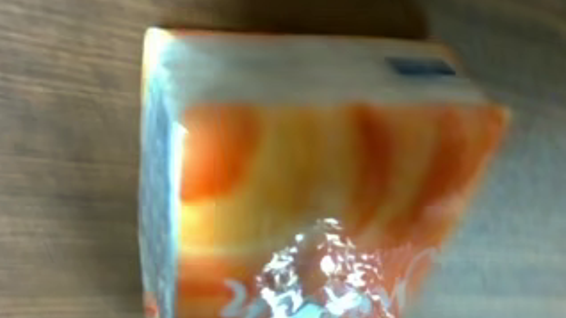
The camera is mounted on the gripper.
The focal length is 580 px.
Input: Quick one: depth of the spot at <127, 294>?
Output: 12.3 centimeters
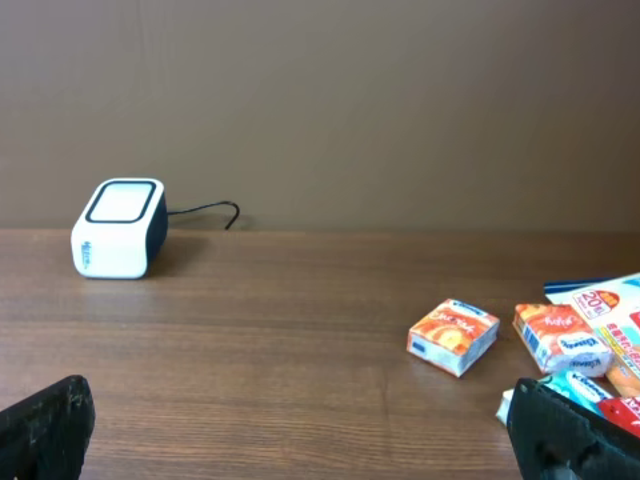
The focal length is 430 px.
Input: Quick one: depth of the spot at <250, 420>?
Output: 32.2 centimeters
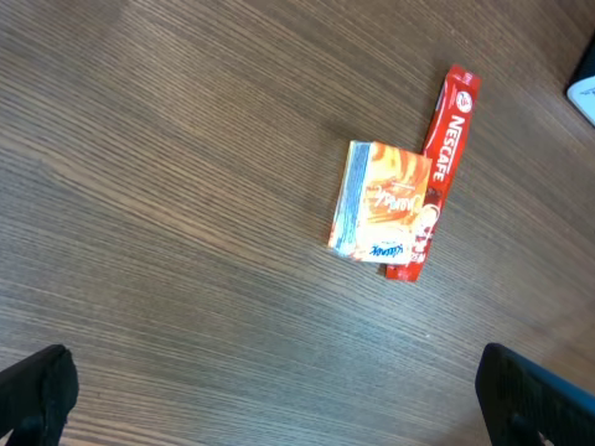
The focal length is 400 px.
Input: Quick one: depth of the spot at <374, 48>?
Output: 26.6 centimeters
